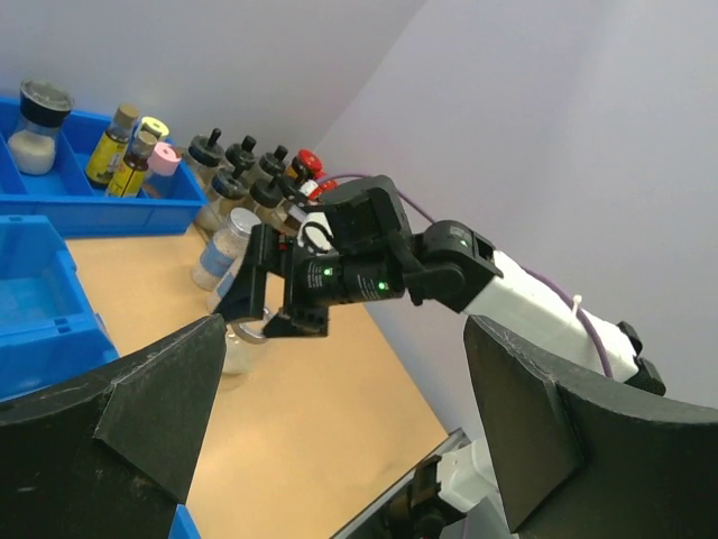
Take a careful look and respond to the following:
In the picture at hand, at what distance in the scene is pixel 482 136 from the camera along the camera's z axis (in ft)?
2.74

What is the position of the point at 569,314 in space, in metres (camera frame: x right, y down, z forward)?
(0.192, 0.036, 0.404)

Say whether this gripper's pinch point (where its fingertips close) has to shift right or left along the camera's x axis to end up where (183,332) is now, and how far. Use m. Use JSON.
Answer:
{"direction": "left", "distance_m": 0.045}

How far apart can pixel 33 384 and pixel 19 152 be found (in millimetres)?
352

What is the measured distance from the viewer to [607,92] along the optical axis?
2.321 ft

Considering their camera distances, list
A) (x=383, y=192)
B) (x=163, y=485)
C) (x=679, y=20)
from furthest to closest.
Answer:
(x=679, y=20)
(x=383, y=192)
(x=163, y=485)

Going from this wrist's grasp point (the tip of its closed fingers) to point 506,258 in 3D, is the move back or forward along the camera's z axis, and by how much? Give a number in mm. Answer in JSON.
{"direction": "forward", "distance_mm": 288}

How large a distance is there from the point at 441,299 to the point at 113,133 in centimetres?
56.2

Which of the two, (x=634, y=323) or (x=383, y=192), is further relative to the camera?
(x=634, y=323)

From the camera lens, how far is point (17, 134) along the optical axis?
61.2 centimetres

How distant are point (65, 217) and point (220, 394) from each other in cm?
32.4

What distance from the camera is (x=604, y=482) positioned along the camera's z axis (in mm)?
68

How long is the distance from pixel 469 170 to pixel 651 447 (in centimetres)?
85.0

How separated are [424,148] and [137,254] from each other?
58.1cm

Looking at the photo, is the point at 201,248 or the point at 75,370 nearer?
the point at 75,370

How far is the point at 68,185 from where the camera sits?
66.3cm

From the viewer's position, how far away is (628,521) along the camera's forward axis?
0.07 metres

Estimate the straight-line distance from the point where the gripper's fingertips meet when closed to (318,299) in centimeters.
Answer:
31.0

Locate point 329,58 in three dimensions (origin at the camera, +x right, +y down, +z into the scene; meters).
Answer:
(-0.066, -0.435, 0.876)

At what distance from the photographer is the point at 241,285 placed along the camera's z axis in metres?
0.46

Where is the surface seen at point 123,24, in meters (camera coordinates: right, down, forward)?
(-0.342, -0.361, 0.623)

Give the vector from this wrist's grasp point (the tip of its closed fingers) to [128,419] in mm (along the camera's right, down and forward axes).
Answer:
(-41, 13, -62)

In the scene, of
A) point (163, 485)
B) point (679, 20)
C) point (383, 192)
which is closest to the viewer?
point (163, 485)

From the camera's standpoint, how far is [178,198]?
76.2cm

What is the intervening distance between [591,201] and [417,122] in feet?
1.25

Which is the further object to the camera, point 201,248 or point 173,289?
point 201,248

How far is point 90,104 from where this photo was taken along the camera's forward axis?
0.69m
